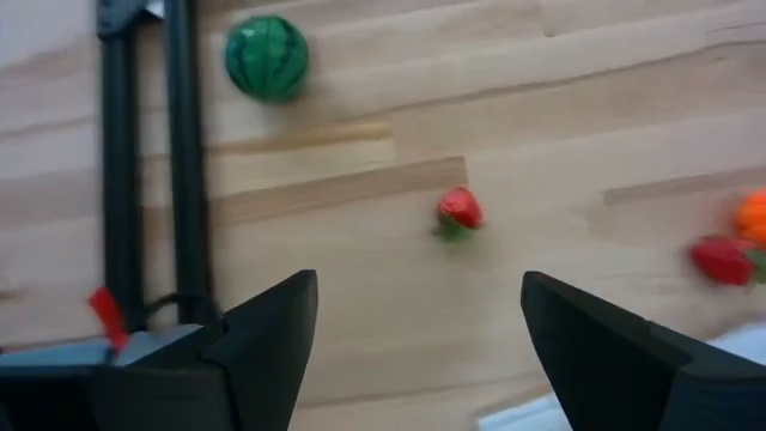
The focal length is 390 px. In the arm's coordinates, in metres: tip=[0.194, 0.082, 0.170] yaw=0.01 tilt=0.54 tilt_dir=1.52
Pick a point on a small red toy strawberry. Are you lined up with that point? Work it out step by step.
Small red toy strawberry: at (459, 210)
Going straight down, the gripper lands at: (393, 291)
Error right in the image ~ 0.045 m
Error up in the image ~ 0.055 m
Image right, in the arm's axes = (cos(yaw), sin(yaw)) = (cos(0.01), sin(0.01)) = (1.000, 0.010)
Image up, in the arm's axes = (-sin(yaw), cos(yaw)) = (-0.010, 1.000)
Move = error right * image right + error up * image up = 0.045 * (1.000, 0.010) + 0.055 * (-0.010, 1.000) = (0.044, 0.055) m
Goal = tip + move = (0.194, 0.082) + (0.044, 0.055) = (0.238, 0.137) m
Length of the move = sqrt(0.044**2 + 0.055**2) = 0.070 m
Lined up (within 0.02 m)? 0.070 >= 0.02, so no
